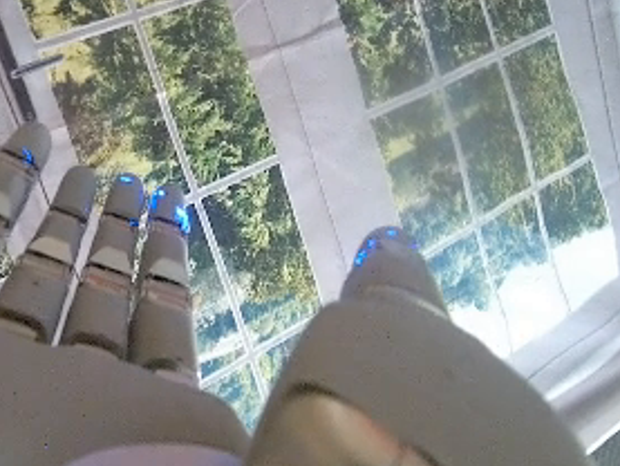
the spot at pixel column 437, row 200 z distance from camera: 785 millimetres
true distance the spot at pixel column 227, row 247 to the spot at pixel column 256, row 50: 221 millimetres
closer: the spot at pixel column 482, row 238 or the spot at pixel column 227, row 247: the spot at pixel column 227, row 247
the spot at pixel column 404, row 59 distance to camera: 739 millimetres
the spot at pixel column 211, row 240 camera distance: 584 millimetres
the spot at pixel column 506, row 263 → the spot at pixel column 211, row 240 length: 487 millimetres
